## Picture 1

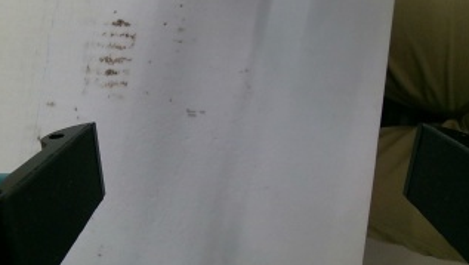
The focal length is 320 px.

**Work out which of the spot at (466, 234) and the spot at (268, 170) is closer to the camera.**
the spot at (466, 234)

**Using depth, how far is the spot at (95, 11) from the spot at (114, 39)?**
0.032m

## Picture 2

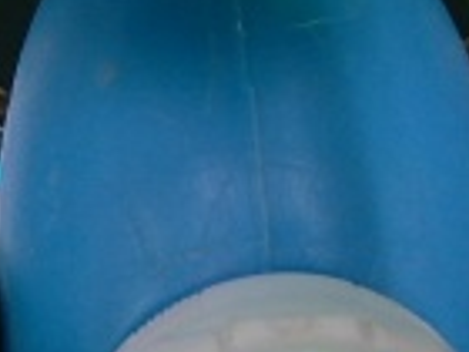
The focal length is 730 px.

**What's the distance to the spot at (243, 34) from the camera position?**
0.069m

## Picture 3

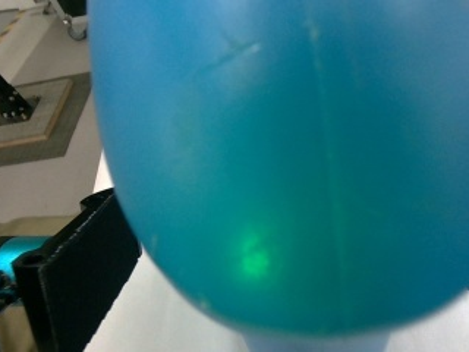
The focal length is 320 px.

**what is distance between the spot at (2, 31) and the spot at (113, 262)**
3.225m

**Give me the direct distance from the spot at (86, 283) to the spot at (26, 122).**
1.812m

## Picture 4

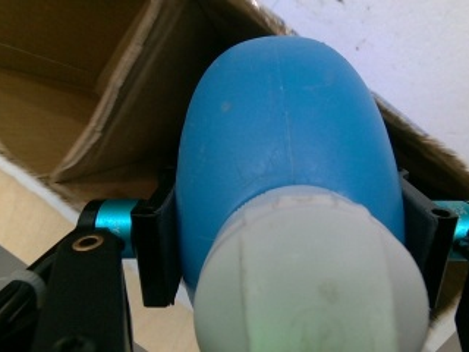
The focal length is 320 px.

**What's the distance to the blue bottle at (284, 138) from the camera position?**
0.081m

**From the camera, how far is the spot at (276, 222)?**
0.063m

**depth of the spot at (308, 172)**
0.078m

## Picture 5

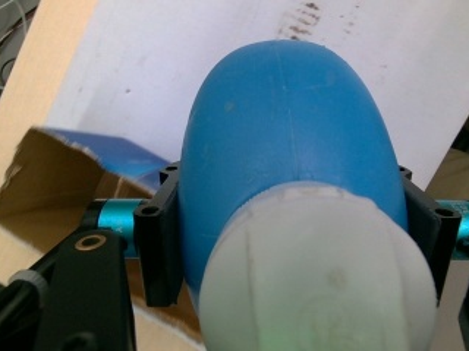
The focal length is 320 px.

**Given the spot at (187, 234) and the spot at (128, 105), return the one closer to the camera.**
the spot at (187, 234)

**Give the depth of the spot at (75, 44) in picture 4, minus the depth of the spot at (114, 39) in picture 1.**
-0.039m

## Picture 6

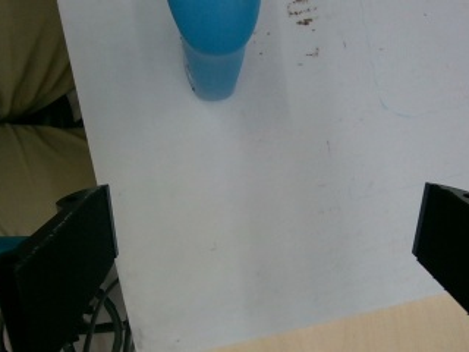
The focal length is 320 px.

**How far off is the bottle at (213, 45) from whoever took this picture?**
0.174m

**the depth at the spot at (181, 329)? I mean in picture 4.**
0.322m

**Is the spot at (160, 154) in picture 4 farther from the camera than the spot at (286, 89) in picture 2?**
yep

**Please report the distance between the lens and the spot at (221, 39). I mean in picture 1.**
0.283m

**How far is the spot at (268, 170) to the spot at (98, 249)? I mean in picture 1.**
0.160m

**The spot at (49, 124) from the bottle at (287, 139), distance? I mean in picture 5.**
0.475m

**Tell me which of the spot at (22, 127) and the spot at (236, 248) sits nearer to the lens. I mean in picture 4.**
the spot at (236, 248)

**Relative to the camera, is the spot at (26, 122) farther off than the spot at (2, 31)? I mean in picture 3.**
nope

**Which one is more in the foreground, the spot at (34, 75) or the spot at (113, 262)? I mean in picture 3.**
the spot at (113, 262)

